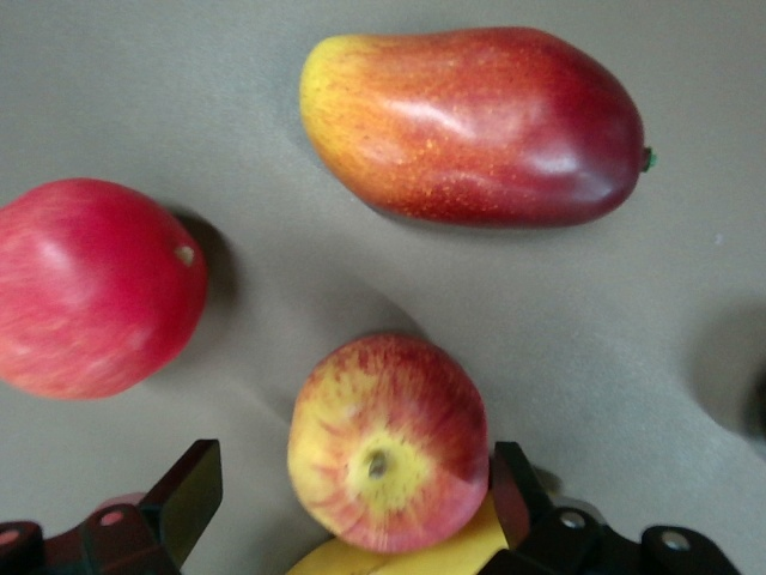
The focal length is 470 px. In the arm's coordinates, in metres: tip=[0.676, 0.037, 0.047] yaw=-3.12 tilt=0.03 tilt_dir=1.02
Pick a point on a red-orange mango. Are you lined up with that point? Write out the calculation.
Red-orange mango: pixel (473, 125)
Going straight down, the gripper lands at: (357, 468)
Error right in the picture ≈ 0.038 m
Error up in the picture ≈ 0.114 m
Picture right, in the arm's axes = (cos(yaw), sin(yaw)) = (cos(-3.12), sin(-3.12)) = (-1.000, -0.022)
Picture up, in the arm's axes = (-sin(yaw), cos(yaw)) = (0.022, -1.000)
Move = error right × picture right + error up × picture up = 0.038 × (-1.000, -0.022) + 0.114 × (0.022, -1.000) = (-0.035, -0.115) m
Goal = tip + move = (0.676, 0.037) + (-0.035, -0.115) = (0.641, -0.078) m
Length of the move = √((-0.035)² + (-0.115)²) = 0.120 m
Lined up (within 0.02 m)? 0.120 ≥ 0.02, so no
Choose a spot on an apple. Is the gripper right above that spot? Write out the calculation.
Apple: pixel (385, 442)
Going straight down, the gripper lands at: (357, 468)
Error right in the picture ≈ 0.010 m
Error up in the picture ≈ 0.016 m
Picture right, in the arm's axes = (cos(yaw), sin(yaw)) = (cos(-3.12), sin(-3.12)) = (-1.000, -0.022)
Picture up, in the arm's axes = (-sin(yaw), cos(yaw)) = (0.022, -1.000)
Move = error right × picture right + error up × picture up = 0.010 × (-1.000, -0.022) + 0.016 × (0.022, -1.000) = (-0.010, -0.016) m
Goal = tip + move = (0.676, 0.037) + (-0.010, -0.016) = (0.666, 0.021) m
Length of the move = √((-0.010)² + (-0.016)²) = 0.019 m
Lined up (within 0.02 m)? 0.019 < 0.02, so yes
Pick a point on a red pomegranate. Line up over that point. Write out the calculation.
Red pomegranate: pixel (91, 289)
Going straight down, the gripper lands at: (357, 468)
Error right in the picture ≈ -0.078 m
Error up in the picture ≈ 0.067 m
Picture right, in the arm's axes = (cos(yaw), sin(yaw)) = (cos(-3.12), sin(-3.12)) = (-1.000, -0.022)
Picture up, in the arm's axes = (-sin(yaw), cos(yaw)) = (0.022, -1.000)
Move = error right × picture right + error up × picture up = -0.078 × (-1.000, -0.022) + 0.067 × (0.022, -1.000) = (0.079, -0.065) m
Goal = tip + move = (0.676, 0.037) + (0.079, -0.065) = (0.755, -0.028) m
Length of the move = √(0.079² + (-0.065)²) = 0.102 m
Lined up to begin with (within 0.02 m)? 0.102 ≥ 0.02, so no
